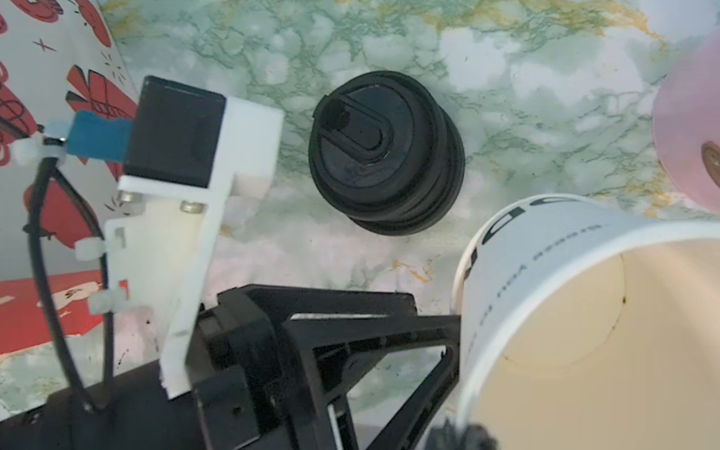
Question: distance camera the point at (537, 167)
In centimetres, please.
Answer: Roughly 32.2 centimetres.

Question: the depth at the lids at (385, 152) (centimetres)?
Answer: Roughly 30.4 centimetres.

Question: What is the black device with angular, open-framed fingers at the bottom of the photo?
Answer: A robot gripper

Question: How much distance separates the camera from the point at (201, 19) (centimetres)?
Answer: Roughly 39.6 centimetres.

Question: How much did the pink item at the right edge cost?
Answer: Can't tell from the photo

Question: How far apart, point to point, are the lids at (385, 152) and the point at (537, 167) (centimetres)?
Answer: Roughly 10.1 centimetres.

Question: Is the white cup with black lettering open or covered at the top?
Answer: The white cup is open at the top.

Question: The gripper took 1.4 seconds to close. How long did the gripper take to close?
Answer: The gripper took 1.4 seconds to close.

